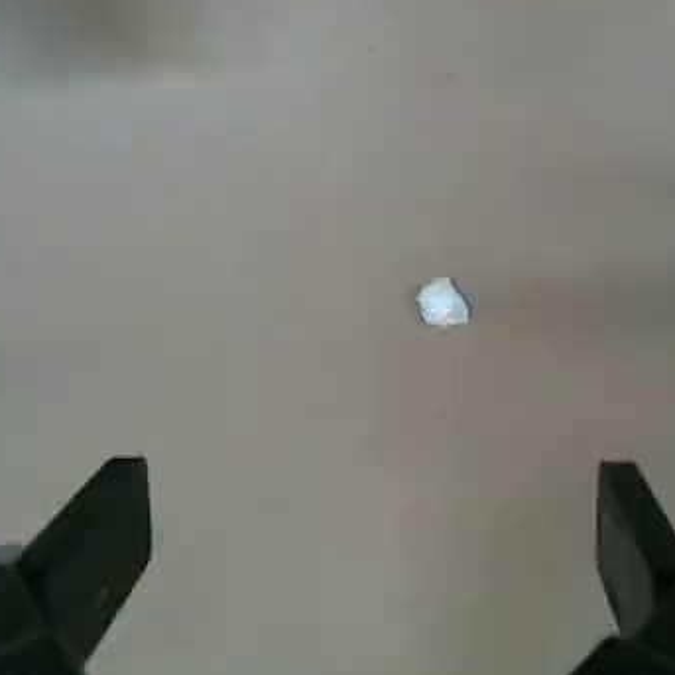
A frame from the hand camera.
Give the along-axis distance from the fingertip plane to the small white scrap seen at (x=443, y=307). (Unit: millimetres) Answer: about 370 mm
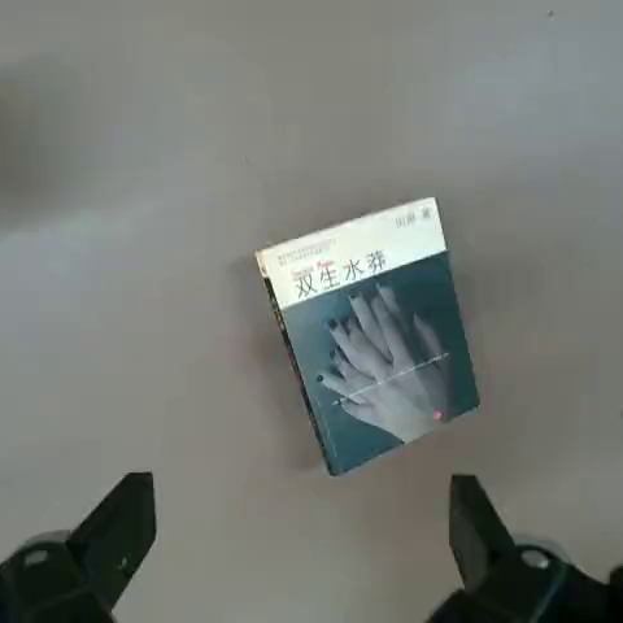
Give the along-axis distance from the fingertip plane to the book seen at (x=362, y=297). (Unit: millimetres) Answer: about 291 mm
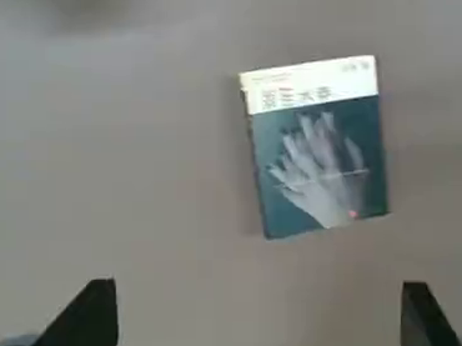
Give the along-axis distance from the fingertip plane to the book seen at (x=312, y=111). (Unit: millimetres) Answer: about 444 mm
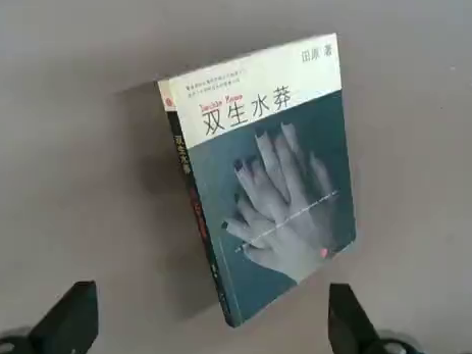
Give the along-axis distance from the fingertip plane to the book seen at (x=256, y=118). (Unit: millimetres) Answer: about 165 mm
